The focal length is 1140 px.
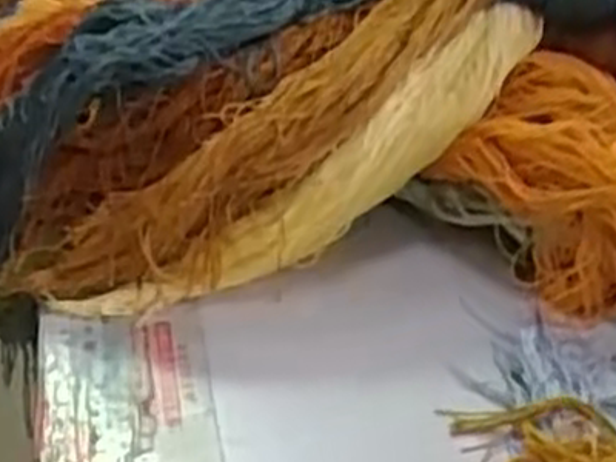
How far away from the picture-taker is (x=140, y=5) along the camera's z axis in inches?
25.35

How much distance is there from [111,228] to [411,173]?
0.17 meters

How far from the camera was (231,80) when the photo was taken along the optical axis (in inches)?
24.08

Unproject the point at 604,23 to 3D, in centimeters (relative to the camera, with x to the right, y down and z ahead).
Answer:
(17.2, -12.0, 65.9)

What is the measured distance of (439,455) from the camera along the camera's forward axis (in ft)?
1.75

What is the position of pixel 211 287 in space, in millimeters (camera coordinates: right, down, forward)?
(-52, 30, 613)

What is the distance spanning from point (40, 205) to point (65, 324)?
67mm

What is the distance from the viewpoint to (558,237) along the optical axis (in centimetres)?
62.8

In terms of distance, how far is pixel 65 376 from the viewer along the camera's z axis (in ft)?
1.80

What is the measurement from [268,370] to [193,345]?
0.04 m

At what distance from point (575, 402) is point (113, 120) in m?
0.28

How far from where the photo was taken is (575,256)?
0.63 metres

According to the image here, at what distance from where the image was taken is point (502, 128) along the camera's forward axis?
2.067ft

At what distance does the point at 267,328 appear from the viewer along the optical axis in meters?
0.61

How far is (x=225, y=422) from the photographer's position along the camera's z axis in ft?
1.75

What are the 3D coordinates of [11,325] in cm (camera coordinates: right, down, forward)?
(-15.8, 5.1, 61.0)

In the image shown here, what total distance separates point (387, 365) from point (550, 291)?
0.12m

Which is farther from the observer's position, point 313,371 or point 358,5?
point 358,5

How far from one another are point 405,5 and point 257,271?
174mm
